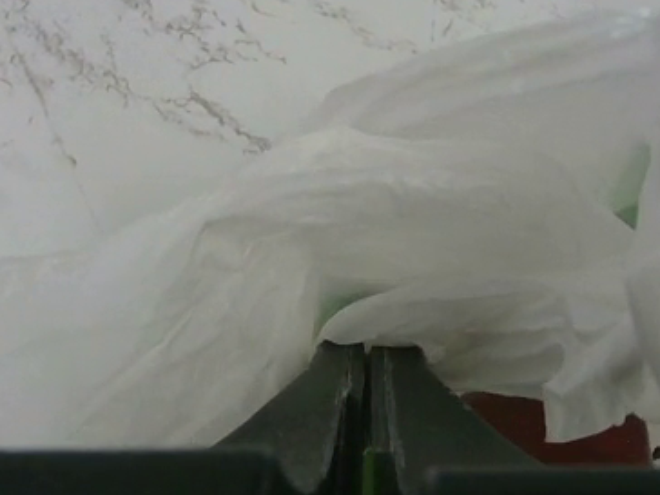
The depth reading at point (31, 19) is 0.410 metres.
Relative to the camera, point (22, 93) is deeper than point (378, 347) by 0.266 metres.
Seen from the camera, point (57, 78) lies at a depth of 0.396 metres.
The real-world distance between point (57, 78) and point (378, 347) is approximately 0.331 metres.
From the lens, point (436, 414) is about 0.094 metres away.
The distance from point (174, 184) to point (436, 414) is 0.302 metres.
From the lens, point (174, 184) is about 0.375 metres away.
